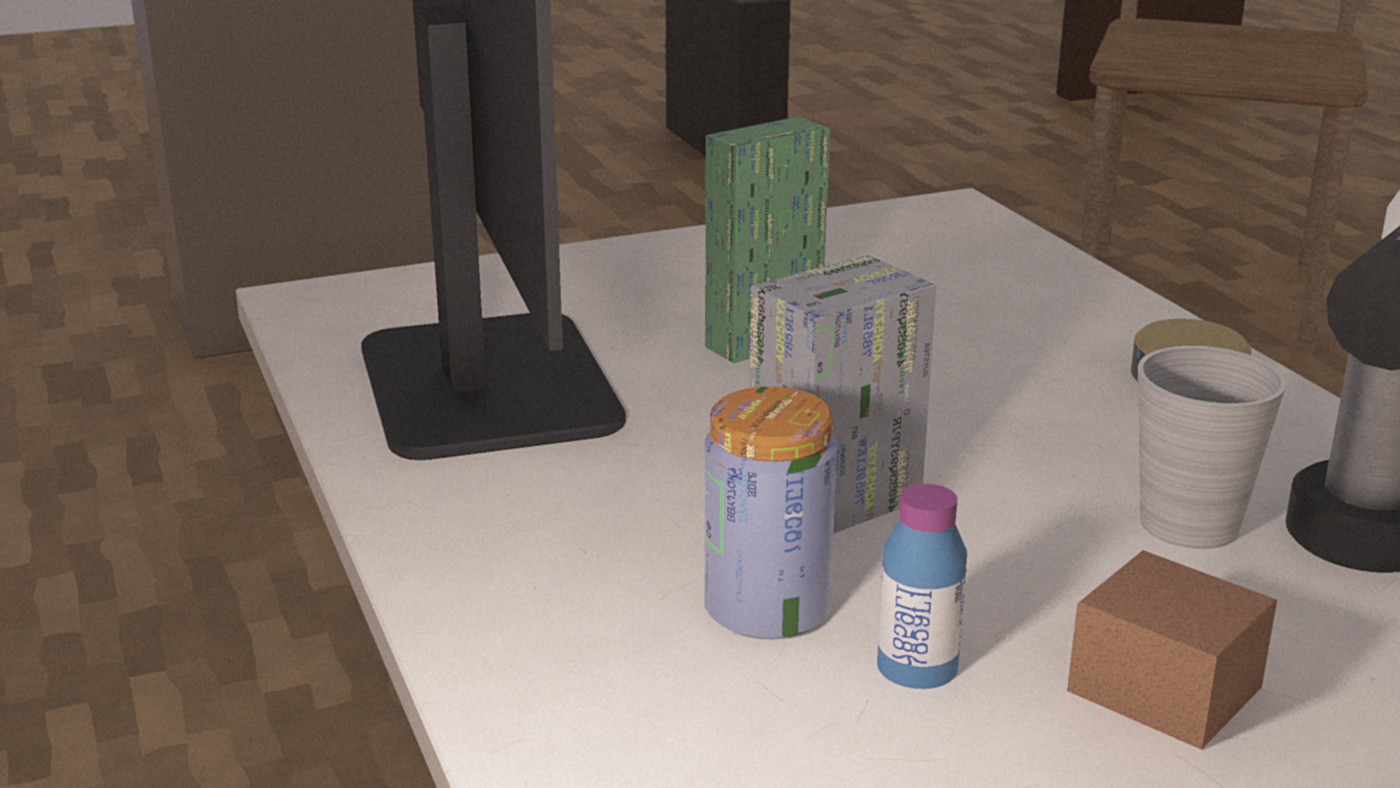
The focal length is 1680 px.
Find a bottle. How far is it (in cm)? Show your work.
Position in the image: (922, 591)
Opposite edges: (916, 688), (929, 484)
Span in the image = sqrt((929 - 916)^2 + (688 - 484)^2) = 204 px
Physical span: about 11.4 cm
Distance = focal length * physical span / span in the image = 1680 * 11.4 / 204 = 93.9 cm
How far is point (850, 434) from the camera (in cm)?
104.0
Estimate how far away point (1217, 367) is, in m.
1.068
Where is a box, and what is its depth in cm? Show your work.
Position in the image: (856, 368)
Opposite edges: (839, 530), (843, 261)
Span in the image = sqrt((843 - 839)^2 + (530 - 261)^2) = 269 px
Physical span: about 17.0 cm
Distance = focal length * physical span / span in the image = 1680 * 17.0 / 269 = 106.2 cm
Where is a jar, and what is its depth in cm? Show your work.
Position in the image: (769, 512)
Opposite edges: (767, 639), (772, 386)
Span in the image = sqrt((772 - 767)^2 + (639 - 386)^2) = 253 px
Physical span: about 14.3 cm
Distance = focal length * physical span / span in the image = 1680 * 14.3 / 253 = 95.0 cm
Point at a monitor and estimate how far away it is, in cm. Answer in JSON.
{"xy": [517, 208], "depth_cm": 101.4}
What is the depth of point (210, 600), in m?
2.155
